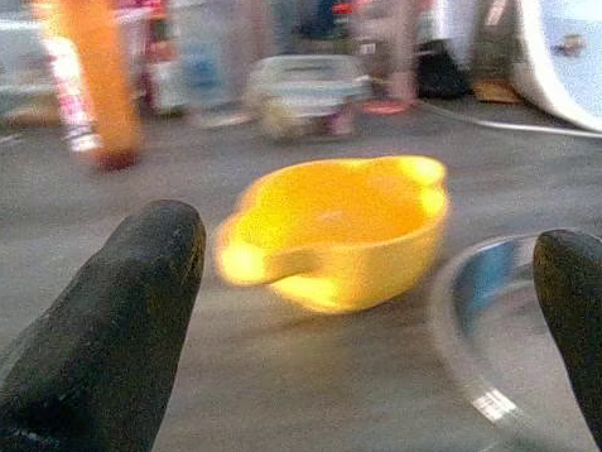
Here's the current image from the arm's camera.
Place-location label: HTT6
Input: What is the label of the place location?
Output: HTT6
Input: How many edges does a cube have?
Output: Twelve
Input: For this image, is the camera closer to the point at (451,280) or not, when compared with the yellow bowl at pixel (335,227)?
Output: yes
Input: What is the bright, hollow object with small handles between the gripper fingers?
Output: A small bowl
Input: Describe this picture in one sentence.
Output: Two dark gripper fingers reach over a grey surface toward a small yellow bowl, with a shiny round metal item to the right and blurry clutter behind.
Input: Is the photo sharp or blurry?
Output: It is blurry and grainy, especially in the background.
